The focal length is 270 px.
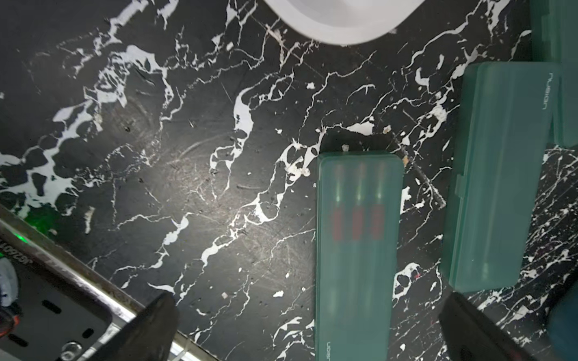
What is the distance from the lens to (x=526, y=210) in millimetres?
230

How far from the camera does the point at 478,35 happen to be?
8.05 inches

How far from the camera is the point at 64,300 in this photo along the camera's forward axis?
9.66 inches

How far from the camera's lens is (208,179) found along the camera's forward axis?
22.9 centimetres

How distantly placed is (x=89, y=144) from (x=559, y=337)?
1.553ft

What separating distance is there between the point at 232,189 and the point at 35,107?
146mm

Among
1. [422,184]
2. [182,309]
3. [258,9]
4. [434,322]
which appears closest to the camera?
[258,9]

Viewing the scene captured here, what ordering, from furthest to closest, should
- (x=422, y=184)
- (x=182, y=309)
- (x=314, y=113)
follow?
1. (x=182, y=309)
2. (x=422, y=184)
3. (x=314, y=113)

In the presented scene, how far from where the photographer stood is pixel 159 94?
20.6 centimetres

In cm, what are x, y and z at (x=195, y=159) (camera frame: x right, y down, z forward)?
(-7.3, -1.6, 22.3)

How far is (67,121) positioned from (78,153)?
2.3cm

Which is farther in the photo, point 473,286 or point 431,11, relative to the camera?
point 473,286

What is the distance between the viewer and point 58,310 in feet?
0.816

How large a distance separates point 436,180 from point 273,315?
7.79 inches

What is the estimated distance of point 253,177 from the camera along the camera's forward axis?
0.759 ft

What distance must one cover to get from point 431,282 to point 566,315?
0.147 m

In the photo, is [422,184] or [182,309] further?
[182,309]

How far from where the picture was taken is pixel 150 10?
7.37 inches

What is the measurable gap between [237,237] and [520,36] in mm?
294

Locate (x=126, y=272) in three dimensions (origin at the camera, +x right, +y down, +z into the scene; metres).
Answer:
(-0.136, 0.072, 0.251)

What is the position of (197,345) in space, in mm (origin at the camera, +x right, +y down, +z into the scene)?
(-85, 145, 282)

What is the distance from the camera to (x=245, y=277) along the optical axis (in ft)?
0.860

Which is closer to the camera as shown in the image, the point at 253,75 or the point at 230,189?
the point at 253,75
